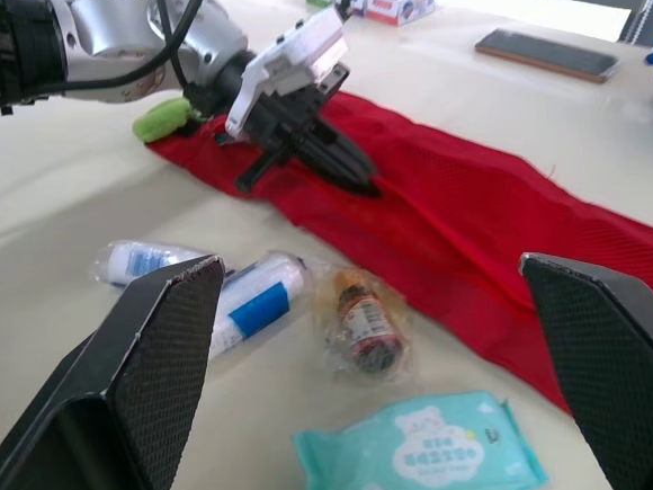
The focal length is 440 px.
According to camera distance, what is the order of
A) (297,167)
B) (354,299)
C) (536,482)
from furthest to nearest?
1. (297,167)
2. (354,299)
3. (536,482)

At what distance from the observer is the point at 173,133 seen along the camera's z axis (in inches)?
15.68

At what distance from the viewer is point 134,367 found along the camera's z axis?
6.1 cm

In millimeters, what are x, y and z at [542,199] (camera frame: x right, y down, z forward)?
(159, -33, 322)

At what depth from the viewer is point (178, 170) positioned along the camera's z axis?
1.223 ft

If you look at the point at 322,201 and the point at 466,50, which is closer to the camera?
the point at 322,201

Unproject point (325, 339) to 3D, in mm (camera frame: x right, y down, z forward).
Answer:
(0, 54, 251)

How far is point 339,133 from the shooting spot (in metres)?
0.33

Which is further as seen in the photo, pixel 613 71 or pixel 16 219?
pixel 613 71

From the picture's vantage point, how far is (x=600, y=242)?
0.29 metres

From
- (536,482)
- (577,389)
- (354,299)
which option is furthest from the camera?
(354,299)

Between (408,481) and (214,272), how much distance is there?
0.433ft

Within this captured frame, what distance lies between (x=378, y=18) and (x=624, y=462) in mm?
655

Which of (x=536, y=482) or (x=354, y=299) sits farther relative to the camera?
(x=354, y=299)

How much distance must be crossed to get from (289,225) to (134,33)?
0.16 metres

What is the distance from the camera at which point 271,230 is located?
316 millimetres

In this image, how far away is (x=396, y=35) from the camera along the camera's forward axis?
23.01 inches

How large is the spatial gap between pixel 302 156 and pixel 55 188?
0.691 feet

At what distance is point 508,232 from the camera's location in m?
0.30

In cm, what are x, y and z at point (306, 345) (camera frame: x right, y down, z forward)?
(-1.1, 5.7, 25.0)

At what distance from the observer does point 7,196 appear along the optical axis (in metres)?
0.35

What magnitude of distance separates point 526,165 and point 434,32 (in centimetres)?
32.9

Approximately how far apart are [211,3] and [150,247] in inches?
6.91
